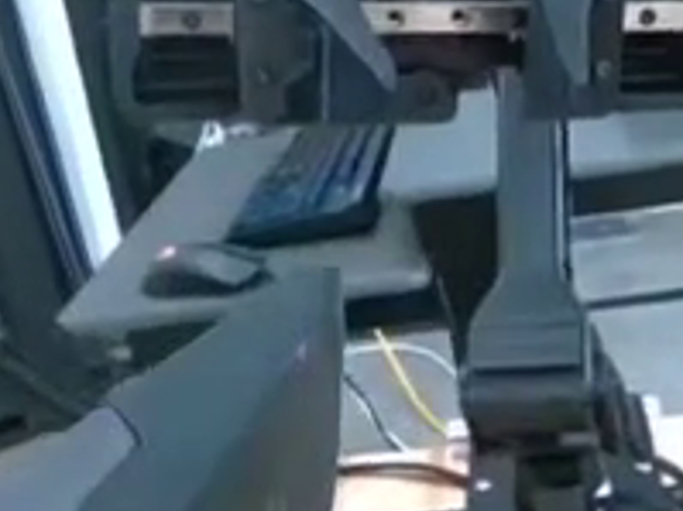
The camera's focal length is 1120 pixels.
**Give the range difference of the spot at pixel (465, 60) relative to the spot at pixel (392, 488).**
-48.6cm

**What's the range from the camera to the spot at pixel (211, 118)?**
33.5cm

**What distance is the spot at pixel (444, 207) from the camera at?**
99.9cm

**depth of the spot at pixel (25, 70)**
342.0cm

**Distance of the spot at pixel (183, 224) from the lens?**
122.4cm

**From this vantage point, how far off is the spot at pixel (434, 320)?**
102.4cm

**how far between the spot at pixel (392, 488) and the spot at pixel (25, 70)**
289.8cm

